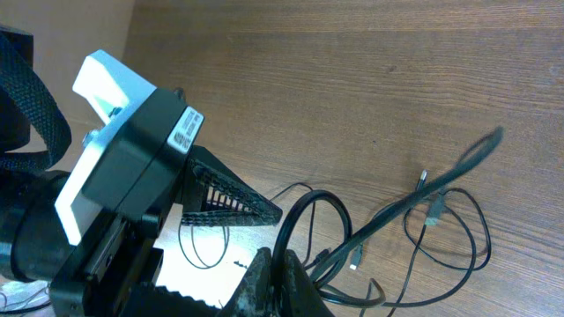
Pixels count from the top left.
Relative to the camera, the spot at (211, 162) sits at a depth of 198 millimeters.
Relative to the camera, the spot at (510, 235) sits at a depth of 346 millimeters.
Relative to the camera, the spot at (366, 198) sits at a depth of 435 millimeters.
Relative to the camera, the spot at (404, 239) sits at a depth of 403 millimeters.
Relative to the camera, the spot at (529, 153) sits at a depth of 345 millimeters.
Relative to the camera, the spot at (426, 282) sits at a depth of 385 millimeters.
